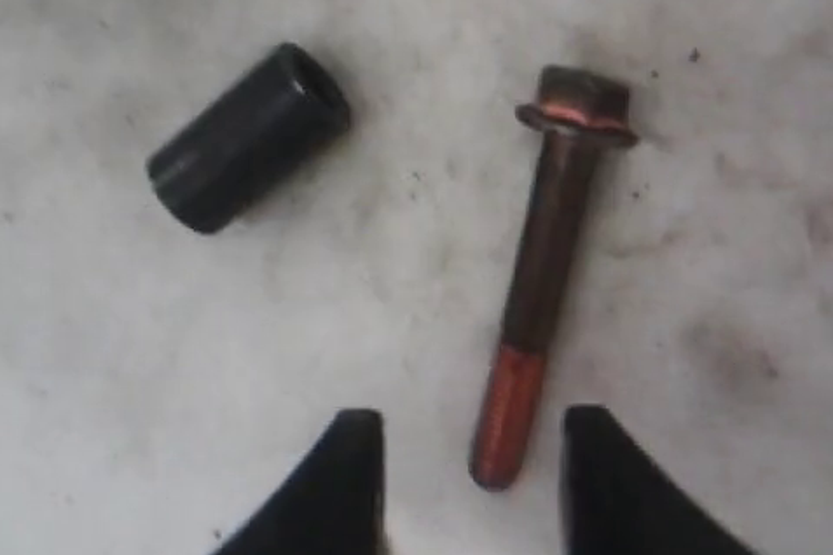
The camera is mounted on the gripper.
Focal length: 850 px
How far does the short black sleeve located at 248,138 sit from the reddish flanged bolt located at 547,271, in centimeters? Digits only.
5.5
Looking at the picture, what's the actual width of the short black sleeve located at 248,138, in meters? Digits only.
0.017
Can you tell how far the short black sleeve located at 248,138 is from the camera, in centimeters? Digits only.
14.6
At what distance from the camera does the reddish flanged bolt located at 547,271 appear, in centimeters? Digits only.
14.3
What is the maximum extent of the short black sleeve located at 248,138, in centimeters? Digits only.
3.7
